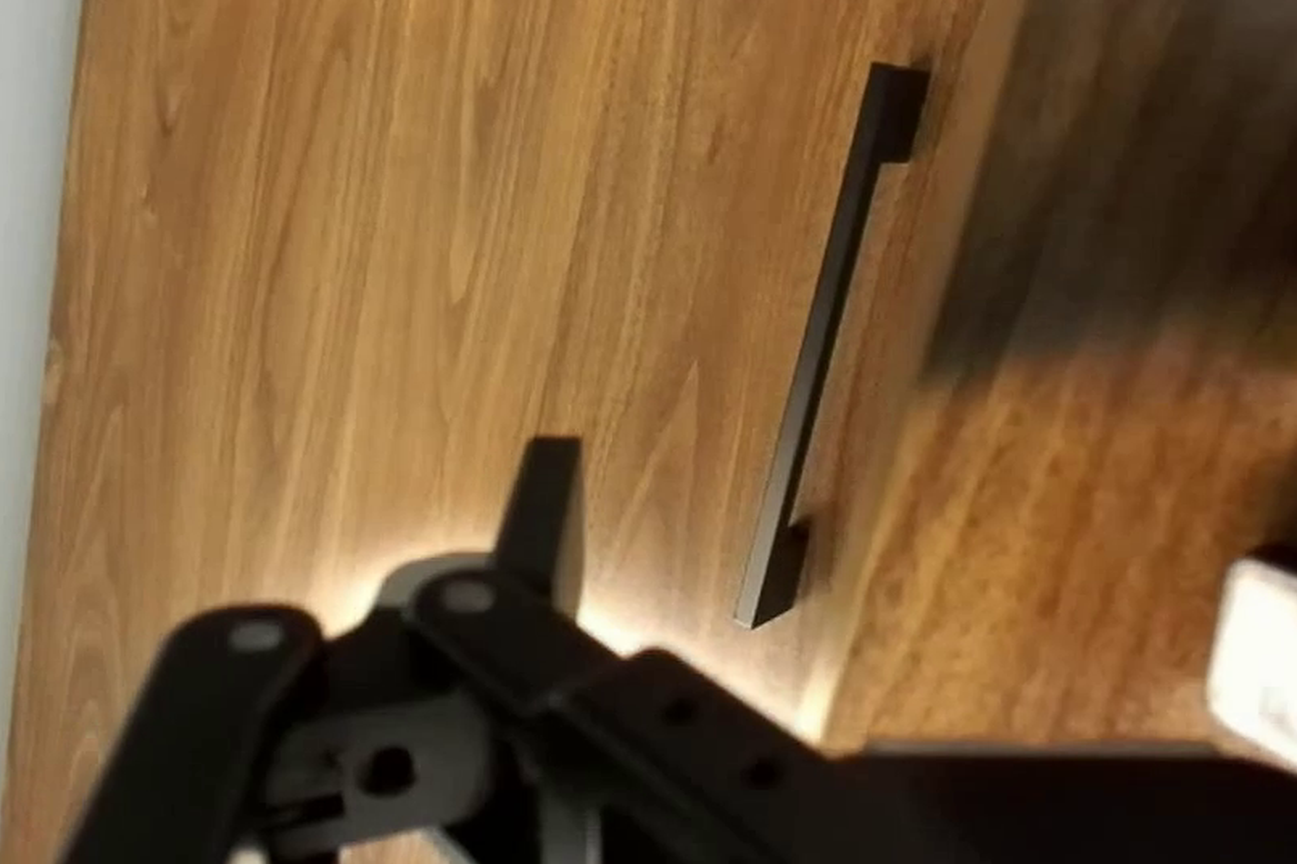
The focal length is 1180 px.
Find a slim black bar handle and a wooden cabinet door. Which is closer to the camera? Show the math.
Slim black bar handle: pixel (827, 339), depth ~ 43.2 cm
Wooden cabinet door: pixel (410, 240), depth ~ 58.1 cm
Compare the depths: 43.2 < 58.1
Answer: slim black bar handle
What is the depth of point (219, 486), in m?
0.674
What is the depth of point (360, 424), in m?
0.610
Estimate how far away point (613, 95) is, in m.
0.511
